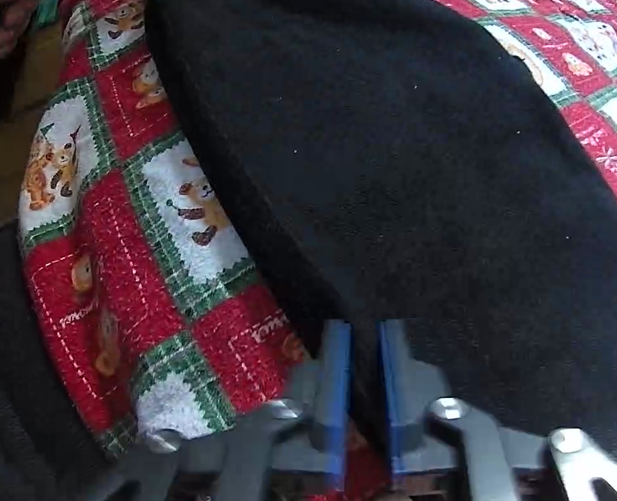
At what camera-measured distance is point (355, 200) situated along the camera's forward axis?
0.14m

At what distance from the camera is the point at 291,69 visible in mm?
176

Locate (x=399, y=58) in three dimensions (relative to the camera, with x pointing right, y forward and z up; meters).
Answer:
(0.044, 0.178, 0.096)

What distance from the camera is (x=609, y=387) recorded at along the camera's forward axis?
10.3 centimetres

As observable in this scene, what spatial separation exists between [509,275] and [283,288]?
8.1 cm

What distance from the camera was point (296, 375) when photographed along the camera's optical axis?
9.1cm

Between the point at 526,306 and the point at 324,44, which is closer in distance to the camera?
the point at 526,306

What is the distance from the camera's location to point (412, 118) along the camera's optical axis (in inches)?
6.31

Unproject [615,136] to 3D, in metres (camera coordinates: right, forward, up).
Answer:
(0.209, 0.203, 0.077)

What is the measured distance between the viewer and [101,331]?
17.1cm

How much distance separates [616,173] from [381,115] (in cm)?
15.4

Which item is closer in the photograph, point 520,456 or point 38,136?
point 520,456

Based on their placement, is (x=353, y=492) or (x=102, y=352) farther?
(x=102, y=352)

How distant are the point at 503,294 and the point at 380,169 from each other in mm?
66

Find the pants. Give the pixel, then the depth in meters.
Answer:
(387, 144), 0.154 meters

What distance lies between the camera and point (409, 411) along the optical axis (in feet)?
0.24

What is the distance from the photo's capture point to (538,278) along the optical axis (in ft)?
0.41

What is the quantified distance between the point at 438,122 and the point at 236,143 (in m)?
0.09
